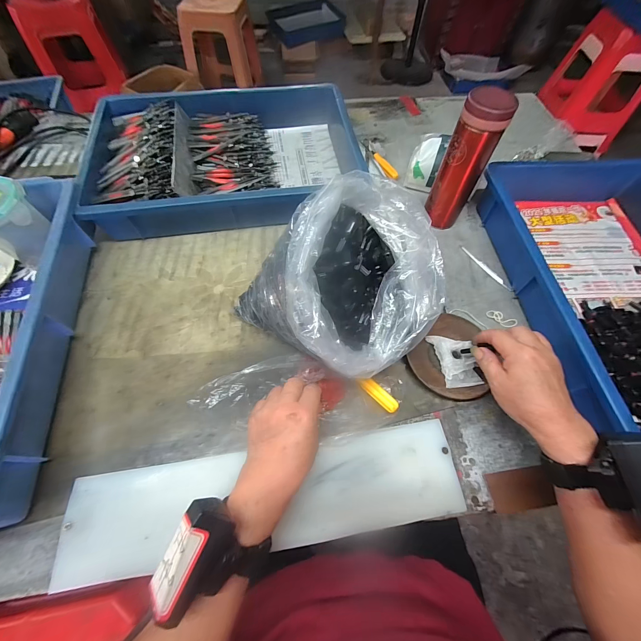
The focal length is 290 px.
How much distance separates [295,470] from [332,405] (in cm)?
10.1

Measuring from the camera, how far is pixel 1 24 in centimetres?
127.7

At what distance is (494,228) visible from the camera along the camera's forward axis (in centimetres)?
47.6

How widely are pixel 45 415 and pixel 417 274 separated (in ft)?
1.451

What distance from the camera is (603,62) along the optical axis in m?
1.391

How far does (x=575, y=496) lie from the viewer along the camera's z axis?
251mm

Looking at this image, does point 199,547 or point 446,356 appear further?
point 446,356

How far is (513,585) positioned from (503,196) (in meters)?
0.979

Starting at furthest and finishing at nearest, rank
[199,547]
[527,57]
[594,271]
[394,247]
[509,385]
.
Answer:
[527,57] → [594,271] → [394,247] → [509,385] → [199,547]

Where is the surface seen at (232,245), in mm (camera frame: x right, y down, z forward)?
(-142, -122, 475)

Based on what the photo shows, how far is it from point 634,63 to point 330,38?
163.2cm

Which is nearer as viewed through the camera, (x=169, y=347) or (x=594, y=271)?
(x=169, y=347)

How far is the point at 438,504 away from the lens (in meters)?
0.305

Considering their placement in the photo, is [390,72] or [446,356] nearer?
[446,356]

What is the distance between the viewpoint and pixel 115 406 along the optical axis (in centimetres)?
35.3

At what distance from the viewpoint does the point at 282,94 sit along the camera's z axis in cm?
56.3

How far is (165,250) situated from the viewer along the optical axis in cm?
46.6

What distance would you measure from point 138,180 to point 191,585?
468 mm

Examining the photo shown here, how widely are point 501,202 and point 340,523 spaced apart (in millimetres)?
475

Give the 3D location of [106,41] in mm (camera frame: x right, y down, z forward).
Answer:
(-1039, -1355, 1424)

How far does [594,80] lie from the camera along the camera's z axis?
56.70 inches

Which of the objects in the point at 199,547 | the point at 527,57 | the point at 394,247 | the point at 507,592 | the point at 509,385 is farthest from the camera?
the point at 527,57

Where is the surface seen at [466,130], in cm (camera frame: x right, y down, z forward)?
(19.0, -24.7, 38.2)
